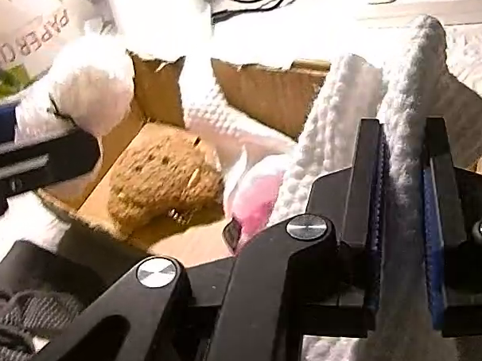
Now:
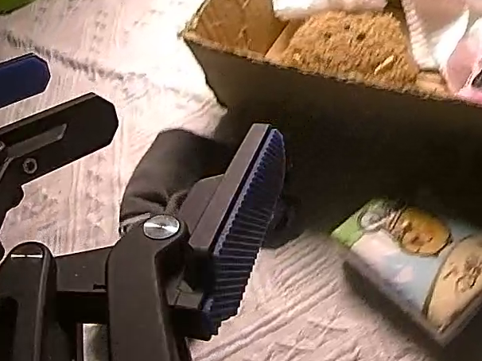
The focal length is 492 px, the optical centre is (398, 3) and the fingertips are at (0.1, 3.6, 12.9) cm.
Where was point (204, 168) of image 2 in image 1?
[42, 274]
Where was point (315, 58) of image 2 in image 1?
[134, 191]
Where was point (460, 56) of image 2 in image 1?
[229, 201]
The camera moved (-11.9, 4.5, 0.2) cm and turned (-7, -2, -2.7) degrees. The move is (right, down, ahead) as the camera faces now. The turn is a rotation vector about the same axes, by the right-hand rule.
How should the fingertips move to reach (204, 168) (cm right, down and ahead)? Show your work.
Match in image 1: (42, 274)
Lens distortion: too large to triangulate
Depth ≈ 23.0 cm
Right of the camera ≈ -10.0 cm
Down from the camera ≈ 8.6 cm
Offset = (right, down, depth) - fingertips = (-10.0, 8.6, 23.0) - (0.1, 3.6, 12.9) = (-10.1, 5.0, 10.1) cm
Between the fingers? no
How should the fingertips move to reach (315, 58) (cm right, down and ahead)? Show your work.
Match in image 1: (134, 191)
Lens distortion: too large to triangulate
Depth ≈ 25.8 cm
Right of the camera = (x - centre x) * depth / focal length = (315 - 398) * 25.8 / 492 = -4.4 cm
Down from the camera = (y - centre y) * depth / focal length = (58 - 3) * 25.8 / 492 = 2.9 cm
Offset = (right, down, depth) - fingertips = (-4.4, 2.9, 25.8) - (0.1, 3.6, 12.9) = (-4.5, -0.7, 12.9) cm
Between the fingers? no
